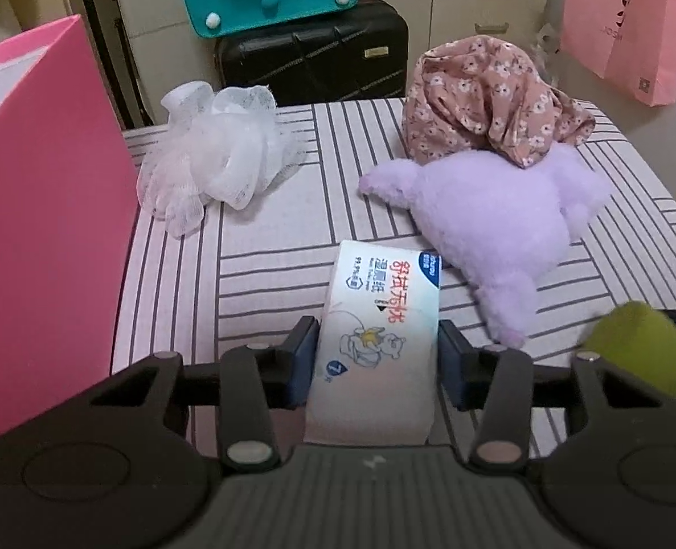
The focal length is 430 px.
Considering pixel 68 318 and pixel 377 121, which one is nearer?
pixel 68 318

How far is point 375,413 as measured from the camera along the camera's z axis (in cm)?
12.7

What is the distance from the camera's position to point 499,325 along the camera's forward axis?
15.4cm

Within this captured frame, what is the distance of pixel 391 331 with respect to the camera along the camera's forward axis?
0.143 metres

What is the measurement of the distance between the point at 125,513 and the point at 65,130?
0.489ft

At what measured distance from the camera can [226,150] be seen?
0.187 m

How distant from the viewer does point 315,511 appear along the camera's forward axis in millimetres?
48

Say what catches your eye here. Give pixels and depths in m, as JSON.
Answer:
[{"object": "striped pink-and-grey table cover", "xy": [265, 278], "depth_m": 0.187}, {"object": "sponge", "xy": [638, 349], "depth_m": 0.118}]

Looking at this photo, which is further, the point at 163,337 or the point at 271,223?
the point at 271,223

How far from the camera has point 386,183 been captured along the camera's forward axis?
190mm

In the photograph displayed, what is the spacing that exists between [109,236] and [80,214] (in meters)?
0.028

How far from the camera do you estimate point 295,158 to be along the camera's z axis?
219 millimetres

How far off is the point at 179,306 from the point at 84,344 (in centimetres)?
4.9

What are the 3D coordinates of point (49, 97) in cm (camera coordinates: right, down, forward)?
(-11.0, -6.2, 12.2)

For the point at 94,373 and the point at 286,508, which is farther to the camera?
the point at 94,373

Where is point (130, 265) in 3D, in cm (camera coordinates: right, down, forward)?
(-10.3, -0.3, 19.3)

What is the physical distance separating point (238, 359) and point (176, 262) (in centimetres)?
10.8

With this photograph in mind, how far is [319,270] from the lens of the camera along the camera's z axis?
0.619 feet
